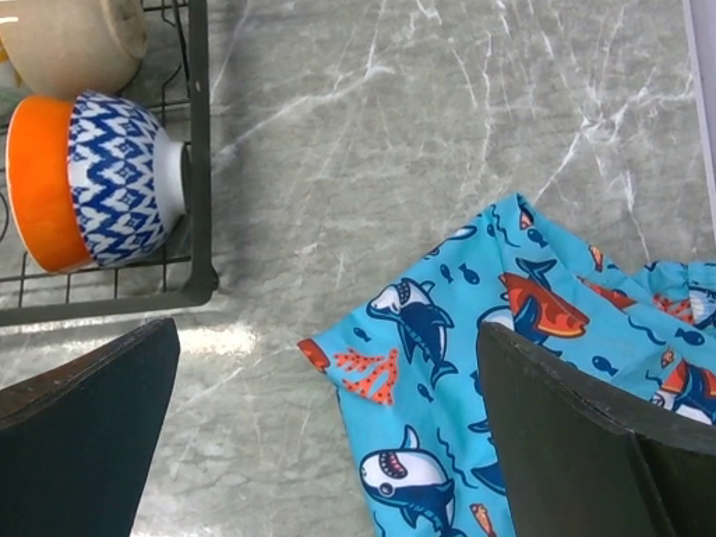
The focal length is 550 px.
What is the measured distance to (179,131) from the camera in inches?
17.08

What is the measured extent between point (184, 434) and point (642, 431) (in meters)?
0.361

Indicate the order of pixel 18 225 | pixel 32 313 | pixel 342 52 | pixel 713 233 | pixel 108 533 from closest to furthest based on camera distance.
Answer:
1. pixel 108 533
2. pixel 18 225
3. pixel 32 313
4. pixel 713 233
5. pixel 342 52

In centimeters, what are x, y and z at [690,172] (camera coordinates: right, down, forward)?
(25.1, -7.3, 41.7)

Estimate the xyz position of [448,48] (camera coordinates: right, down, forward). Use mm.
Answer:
(74, -181, 450)

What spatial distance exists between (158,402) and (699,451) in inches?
4.49

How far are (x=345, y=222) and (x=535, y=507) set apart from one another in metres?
0.326

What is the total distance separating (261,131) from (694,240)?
337mm

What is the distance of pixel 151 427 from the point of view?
128 mm

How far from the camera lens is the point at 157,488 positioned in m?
0.375

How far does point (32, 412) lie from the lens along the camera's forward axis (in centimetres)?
8.3

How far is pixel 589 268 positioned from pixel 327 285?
18.0 cm

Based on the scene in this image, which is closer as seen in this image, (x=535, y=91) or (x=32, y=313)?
(x=32, y=313)

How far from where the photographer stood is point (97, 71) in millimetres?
372

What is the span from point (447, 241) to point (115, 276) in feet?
0.820

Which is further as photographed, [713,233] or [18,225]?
[713,233]

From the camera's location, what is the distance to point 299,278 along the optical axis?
0.408m

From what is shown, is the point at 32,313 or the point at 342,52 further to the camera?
the point at 342,52

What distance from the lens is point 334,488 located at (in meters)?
0.372

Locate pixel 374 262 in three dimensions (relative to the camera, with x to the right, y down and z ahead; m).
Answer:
(0.012, -0.004, 0.409)

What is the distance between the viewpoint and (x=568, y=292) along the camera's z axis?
0.358 metres

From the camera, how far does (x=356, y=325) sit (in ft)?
1.210

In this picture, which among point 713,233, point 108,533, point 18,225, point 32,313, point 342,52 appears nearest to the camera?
point 108,533
